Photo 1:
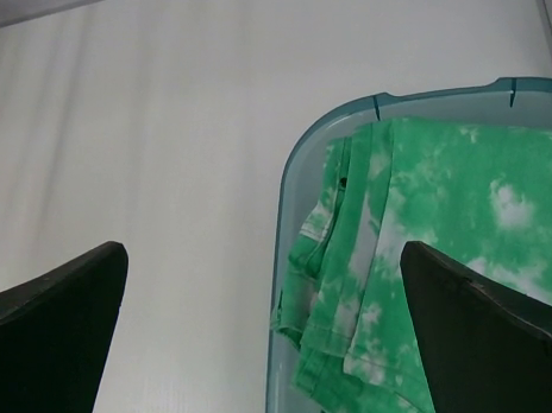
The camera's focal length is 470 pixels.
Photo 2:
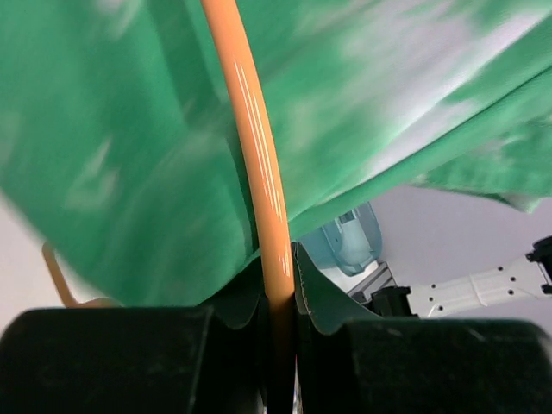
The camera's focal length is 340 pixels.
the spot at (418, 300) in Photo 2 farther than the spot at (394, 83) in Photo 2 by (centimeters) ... 44.7
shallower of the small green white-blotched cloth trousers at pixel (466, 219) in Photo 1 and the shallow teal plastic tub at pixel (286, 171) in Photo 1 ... small green white-blotched cloth trousers
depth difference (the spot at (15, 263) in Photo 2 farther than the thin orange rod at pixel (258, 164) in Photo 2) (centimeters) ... 21.2
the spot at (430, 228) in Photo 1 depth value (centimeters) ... 33.0
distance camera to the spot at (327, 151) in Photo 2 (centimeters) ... 12.0
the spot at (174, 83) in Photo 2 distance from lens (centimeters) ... 12.4
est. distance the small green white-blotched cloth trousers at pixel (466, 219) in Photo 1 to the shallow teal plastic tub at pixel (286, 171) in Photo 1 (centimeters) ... 13.9
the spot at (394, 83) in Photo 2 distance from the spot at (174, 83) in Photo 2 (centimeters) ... 8.0
